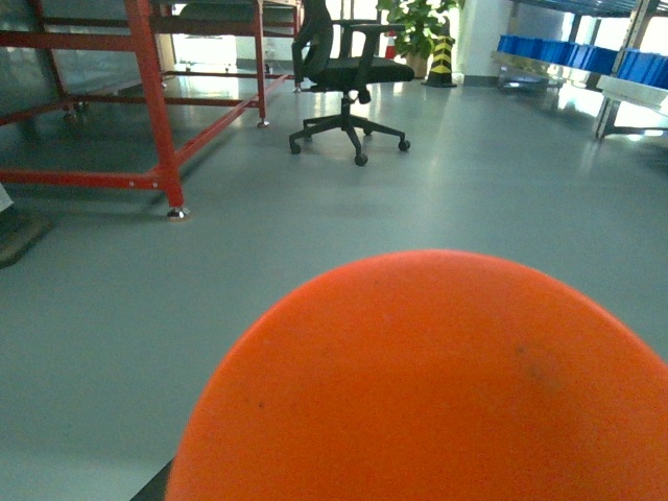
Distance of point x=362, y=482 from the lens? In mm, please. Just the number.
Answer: 76
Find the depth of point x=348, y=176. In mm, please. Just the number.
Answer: 1914
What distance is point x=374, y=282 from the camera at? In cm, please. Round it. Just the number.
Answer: 10
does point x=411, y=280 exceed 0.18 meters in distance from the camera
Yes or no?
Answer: no
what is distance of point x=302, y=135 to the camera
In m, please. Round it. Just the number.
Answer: 2.17
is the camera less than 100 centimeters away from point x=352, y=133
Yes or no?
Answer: no
